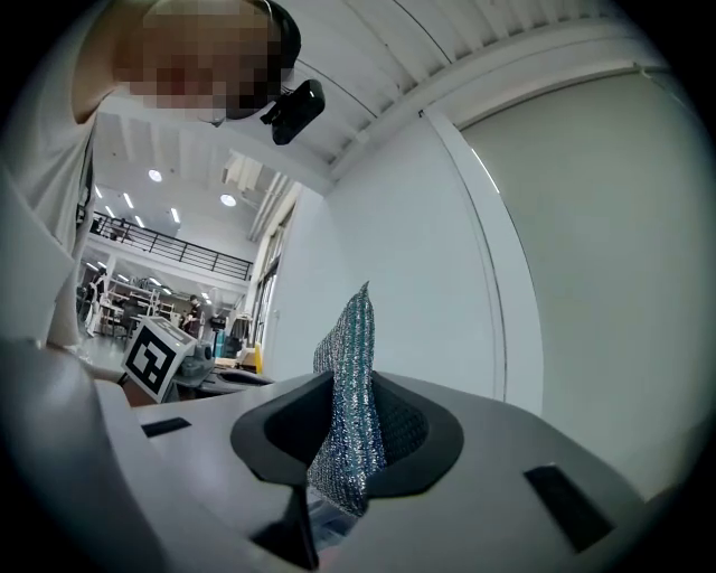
### From this vantage point, how far off is pixel (323, 240)? Answer in a sentence.
The z-distance from the camera to pixel (323, 240) is 53.7 inches.

### Let me check the distance from pixel (323, 240) to pixel (422, 317). Answer in a sentence.
The straight-line distance between pixel (323, 240) and pixel (422, 317) is 41.6 inches.

### Please compute the straight-line distance between pixel (465, 307) and pixel (473, 203). Answer in a sentence.
A straight line from pixel (465, 307) to pixel (473, 203) would be 15.1 inches long.

